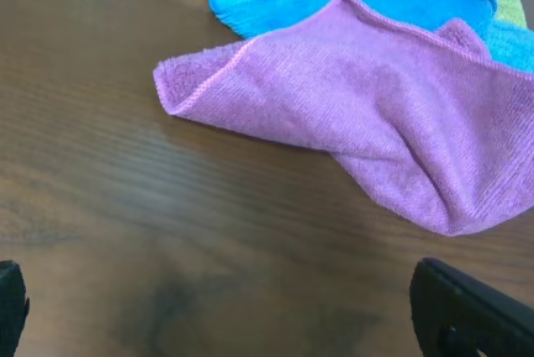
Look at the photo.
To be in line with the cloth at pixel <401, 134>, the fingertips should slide 11.1 centimetres to the right.
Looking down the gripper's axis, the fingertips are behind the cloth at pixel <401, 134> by 14.6 centimetres.
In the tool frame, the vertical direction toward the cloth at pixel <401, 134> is down.
